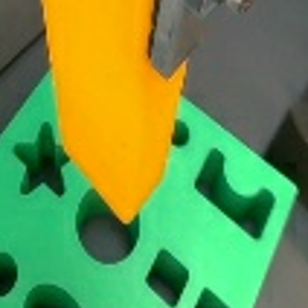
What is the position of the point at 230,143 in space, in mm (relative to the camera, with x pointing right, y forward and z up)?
(67, 427, 8)

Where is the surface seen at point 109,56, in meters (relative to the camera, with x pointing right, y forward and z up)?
(-0.015, 0.156, 0.025)

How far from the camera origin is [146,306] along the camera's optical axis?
36.1 cm

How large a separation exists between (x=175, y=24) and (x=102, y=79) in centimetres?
5.2

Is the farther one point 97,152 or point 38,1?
point 38,1

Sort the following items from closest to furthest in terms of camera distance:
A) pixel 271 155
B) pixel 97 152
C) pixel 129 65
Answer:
pixel 129 65 → pixel 97 152 → pixel 271 155

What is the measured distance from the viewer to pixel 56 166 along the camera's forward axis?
0.433 m

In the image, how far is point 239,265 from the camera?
38.6 centimetres

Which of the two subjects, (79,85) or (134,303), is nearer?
(79,85)

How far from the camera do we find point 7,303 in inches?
13.53

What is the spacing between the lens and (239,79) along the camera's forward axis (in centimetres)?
51.9

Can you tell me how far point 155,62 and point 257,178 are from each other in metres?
0.293

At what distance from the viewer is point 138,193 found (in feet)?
0.741

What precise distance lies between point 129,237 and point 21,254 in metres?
0.106

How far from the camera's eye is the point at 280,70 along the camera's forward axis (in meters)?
0.531

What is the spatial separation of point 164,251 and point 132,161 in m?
0.196

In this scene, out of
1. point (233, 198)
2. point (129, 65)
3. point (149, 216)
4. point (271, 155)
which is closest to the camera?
point (129, 65)

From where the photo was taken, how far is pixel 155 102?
0.176m

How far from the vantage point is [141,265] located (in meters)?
0.372

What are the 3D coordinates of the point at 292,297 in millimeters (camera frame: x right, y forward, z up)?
(118, 437, -92)

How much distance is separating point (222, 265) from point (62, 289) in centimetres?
12.6

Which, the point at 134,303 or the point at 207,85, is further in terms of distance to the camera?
the point at 207,85

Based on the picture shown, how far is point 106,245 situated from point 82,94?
0.245 meters
